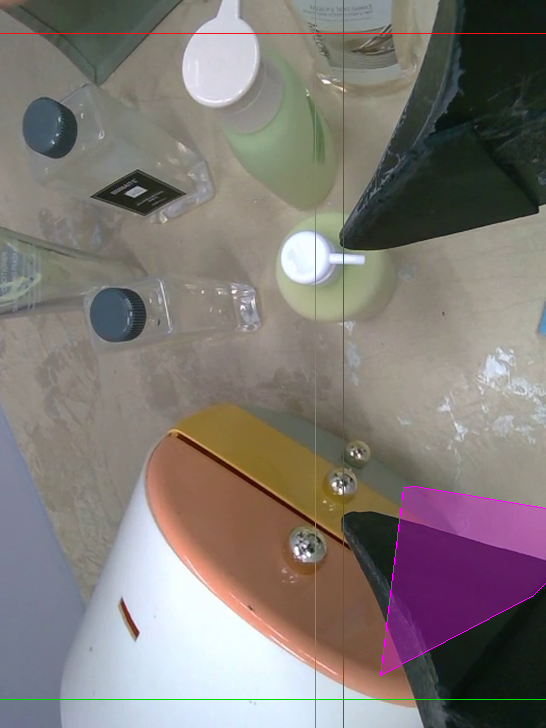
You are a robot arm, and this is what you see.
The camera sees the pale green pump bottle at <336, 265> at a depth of 255 mm.
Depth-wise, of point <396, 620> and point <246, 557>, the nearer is point <396, 620>.
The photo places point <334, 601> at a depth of 211 mm.
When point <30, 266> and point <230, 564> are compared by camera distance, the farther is point <30, 266>.
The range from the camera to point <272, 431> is 336 mm.
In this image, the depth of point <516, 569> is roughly 108 mm.
